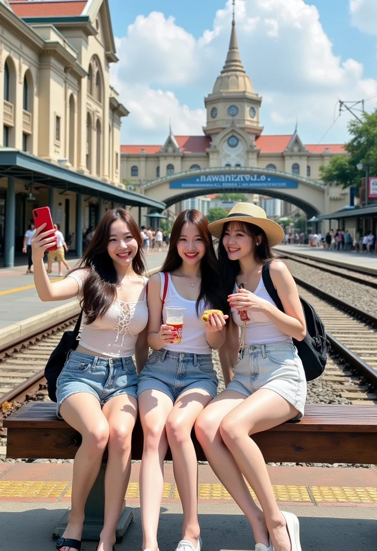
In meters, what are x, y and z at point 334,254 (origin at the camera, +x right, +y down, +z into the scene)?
(10.73, -1.55, 45.56)

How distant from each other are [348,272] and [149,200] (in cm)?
2037

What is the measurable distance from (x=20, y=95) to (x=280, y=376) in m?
33.4

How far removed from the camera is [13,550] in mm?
3184

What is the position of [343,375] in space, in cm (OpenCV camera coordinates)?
(191, 124, 762)

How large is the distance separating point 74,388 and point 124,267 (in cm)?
88

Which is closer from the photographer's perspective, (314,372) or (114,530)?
(114,530)

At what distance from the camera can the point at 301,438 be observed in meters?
3.36

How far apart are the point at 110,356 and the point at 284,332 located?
1.03m

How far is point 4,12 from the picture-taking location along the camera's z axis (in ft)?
96.3

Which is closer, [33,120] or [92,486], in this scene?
[92,486]

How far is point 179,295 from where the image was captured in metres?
3.82

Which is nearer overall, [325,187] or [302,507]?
[302,507]

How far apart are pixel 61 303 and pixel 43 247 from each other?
992 centimetres

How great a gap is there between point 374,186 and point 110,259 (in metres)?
47.7

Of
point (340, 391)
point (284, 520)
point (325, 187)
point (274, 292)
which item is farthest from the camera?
point (325, 187)

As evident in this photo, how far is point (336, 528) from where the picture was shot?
3461 mm

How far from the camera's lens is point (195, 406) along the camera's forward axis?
134 inches

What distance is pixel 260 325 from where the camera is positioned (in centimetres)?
367

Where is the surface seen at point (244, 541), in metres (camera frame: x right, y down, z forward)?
(0.31, 1.45, 3.38)

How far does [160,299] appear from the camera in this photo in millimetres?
3811

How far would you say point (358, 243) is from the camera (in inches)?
1866

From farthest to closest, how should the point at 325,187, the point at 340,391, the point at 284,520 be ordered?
the point at 325,187
the point at 340,391
the point at 284,520
